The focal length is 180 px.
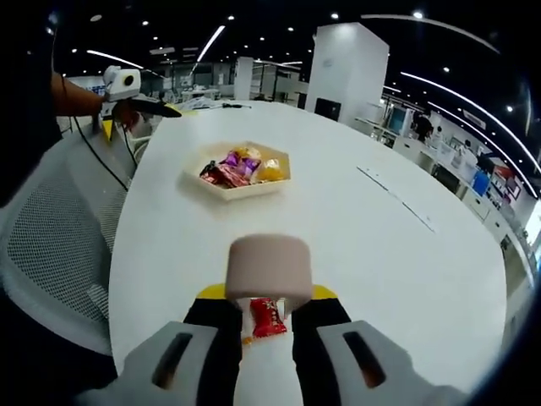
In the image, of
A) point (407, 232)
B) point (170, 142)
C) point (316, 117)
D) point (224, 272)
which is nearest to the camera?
point (224, 272)

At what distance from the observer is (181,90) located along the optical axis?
5.015 m

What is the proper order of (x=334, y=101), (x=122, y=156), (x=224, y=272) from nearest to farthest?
(x=224, y=272) < (x=122, y=156) < (x=334, y=101)

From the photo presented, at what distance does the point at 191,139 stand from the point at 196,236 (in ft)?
1.332

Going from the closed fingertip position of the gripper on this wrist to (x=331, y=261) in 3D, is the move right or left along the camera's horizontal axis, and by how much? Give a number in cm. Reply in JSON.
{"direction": "right", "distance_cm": 6.9}

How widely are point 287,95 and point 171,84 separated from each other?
4.358 metres

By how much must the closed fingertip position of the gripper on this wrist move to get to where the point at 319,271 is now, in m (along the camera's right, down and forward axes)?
(0.049, 0.023, 0.068)

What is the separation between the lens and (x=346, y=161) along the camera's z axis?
0.504m

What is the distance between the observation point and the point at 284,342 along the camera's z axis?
0.126 m

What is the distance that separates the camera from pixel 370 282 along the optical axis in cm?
18.3

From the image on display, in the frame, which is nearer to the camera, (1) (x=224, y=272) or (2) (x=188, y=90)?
(1) (x=224, y=272)

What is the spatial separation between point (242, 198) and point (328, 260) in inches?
6.50

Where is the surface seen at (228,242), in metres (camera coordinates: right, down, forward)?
(-0.049, 0.046, 0.216)

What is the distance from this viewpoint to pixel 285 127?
73.6 cm

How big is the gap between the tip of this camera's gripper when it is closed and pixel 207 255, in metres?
0.106

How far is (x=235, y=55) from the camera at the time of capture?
476.6 centimetres

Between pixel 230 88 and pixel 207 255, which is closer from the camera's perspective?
pixel 207 255

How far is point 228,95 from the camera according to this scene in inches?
215.55

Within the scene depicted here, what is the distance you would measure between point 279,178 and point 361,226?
0.552ft

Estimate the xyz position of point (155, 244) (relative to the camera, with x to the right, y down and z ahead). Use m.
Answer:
(-0.143, 0.051, 0.192)

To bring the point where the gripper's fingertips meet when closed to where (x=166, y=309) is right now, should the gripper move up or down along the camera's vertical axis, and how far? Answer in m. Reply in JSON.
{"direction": "down", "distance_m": 0.048}

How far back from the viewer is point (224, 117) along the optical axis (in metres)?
0.817

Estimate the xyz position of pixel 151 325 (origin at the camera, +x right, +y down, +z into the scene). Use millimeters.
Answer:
(-112, 116, 115)

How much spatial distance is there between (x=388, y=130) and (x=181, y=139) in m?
2.543

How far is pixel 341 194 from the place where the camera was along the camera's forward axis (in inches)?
13.42

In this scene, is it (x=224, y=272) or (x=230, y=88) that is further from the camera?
(x=230, y=88)

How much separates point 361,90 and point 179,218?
3.340 m
